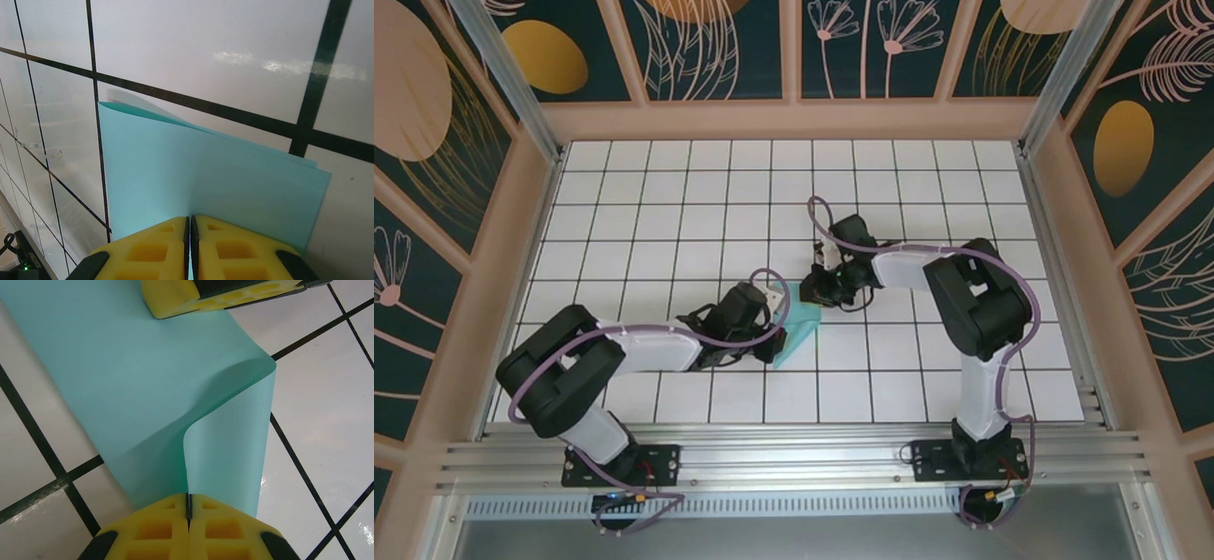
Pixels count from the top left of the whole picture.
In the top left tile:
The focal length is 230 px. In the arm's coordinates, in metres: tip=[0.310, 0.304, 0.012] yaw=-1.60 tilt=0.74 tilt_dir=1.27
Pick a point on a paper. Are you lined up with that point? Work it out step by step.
Paper: pixel (204, 175)
Where the gripper would land if it went straight down: (193, 225)
Gap right in the picture ≈ 0.006 m
Gap up in the picture ≈ 0.024 m
Picture right, in the arm's axes = (cos(yaw), sin(yaw)) = (cos(-1.60), sin(-1.60)) = (-0.029, -1.000)
Picture up, in the arm's axes = (-sin(yaw), cos(yaw)) = (1.000, -0.029)
Move = gap right × picture right + gap up × picture up = 0.006 × (-0.029, -1.000) + 0.024 × (1.000, -0.029) = (0.024, -0.007) m
New position = tip + move = (0.310, 0.304) + (0.024, -0.007) = (0.334, 0.297) m
Distance to move = √(0.024² + (-0.007)²) = 0.025 m
Lined up (within 0.02 m)? 0.025 ≥ 0.02, so no
